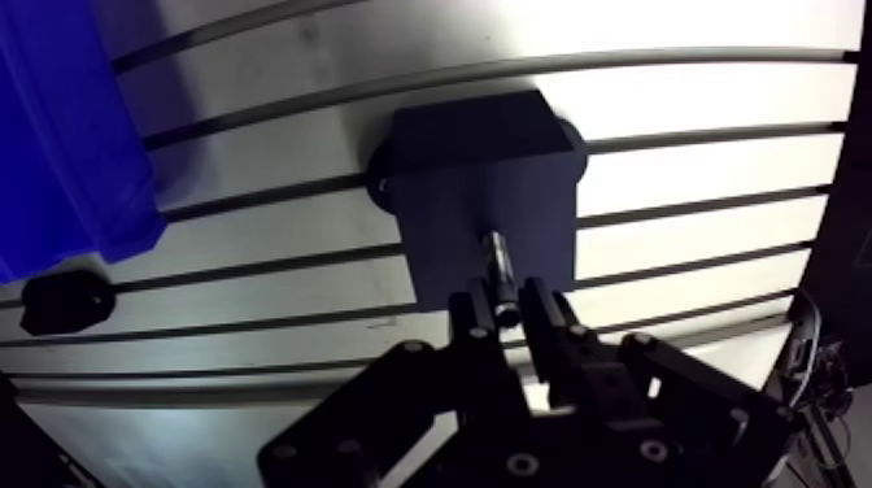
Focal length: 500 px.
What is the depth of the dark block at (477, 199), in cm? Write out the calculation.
Real size: about 7.6 cm
Edges: (389, 213), (577, 185)
Size in the image = sqrt((577 - 389)^2 + (213 - 185)^2) = 190 px
Depth = focal length * real size / size in the image = 500 * 7.6 / 190 = 20.0 cm
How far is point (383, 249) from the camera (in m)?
0.305
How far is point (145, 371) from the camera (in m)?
0.389
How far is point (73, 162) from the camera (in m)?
0.189
